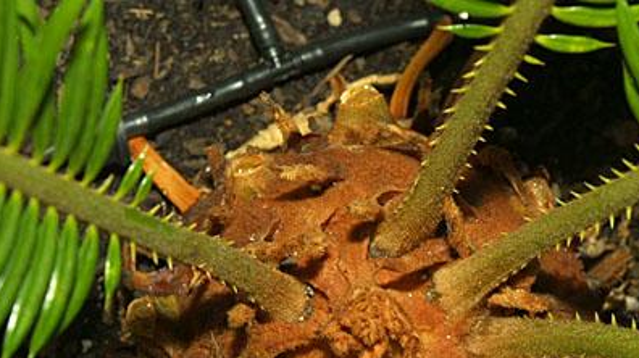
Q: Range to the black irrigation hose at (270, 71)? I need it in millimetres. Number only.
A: 534
